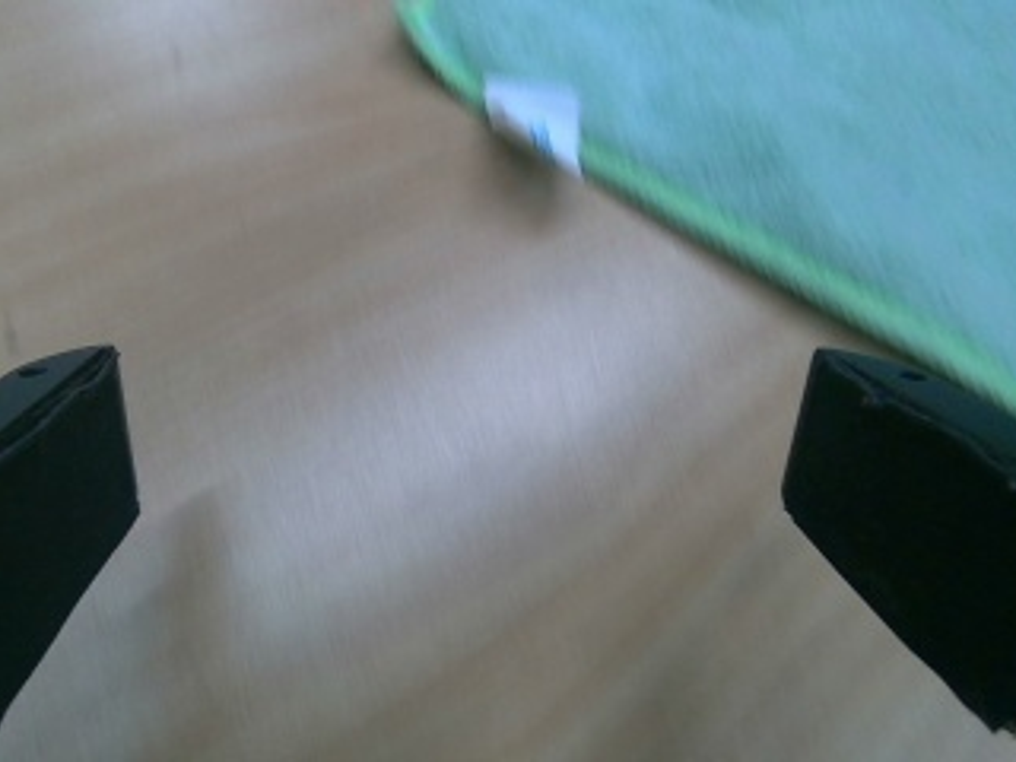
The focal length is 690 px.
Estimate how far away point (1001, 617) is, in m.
0.062
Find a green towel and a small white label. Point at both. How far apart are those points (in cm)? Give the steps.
Green towel: pixel (849, 134), depth ≈ 16.4 cm
Small white label: pixel (531, 106), depth ≈ 16.0 cm
Difference across the image ≈ 7.7 cm
Depth difference = 16.4 - 16.0 = 0.4 cm
Total distance = √(difference across the image² + depth difference²) = √(7.7² + 0.4²) = 7.7 cm
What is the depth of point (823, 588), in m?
0.116
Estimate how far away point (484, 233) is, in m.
0.144
